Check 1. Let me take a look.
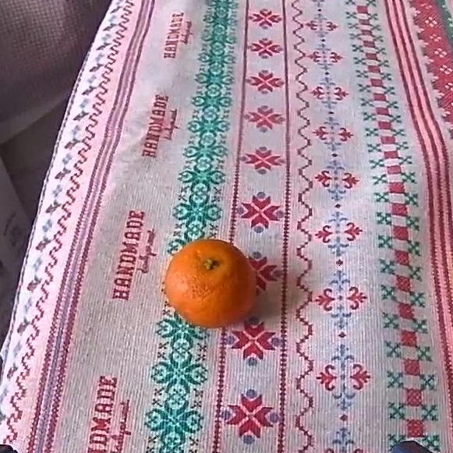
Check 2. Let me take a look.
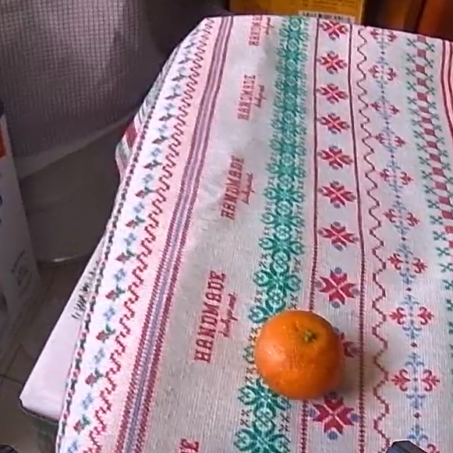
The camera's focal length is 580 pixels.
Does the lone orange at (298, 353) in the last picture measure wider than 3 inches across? No.
